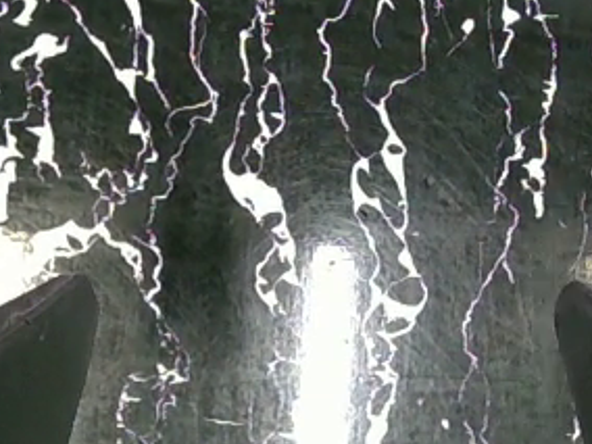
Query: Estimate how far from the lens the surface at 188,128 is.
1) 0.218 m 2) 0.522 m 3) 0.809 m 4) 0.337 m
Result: 4) 0.337 m
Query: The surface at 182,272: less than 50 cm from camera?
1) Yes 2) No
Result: 1) Yes
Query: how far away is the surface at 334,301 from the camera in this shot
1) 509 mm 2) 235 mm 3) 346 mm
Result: 3) 346 mm
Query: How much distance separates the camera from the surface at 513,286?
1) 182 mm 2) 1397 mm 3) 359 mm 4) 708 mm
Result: 3) 359 mm
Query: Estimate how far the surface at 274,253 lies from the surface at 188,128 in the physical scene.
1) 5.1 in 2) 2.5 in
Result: 2) 2.5 in
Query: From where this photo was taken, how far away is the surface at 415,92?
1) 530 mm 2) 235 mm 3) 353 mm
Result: 3) 353 mm
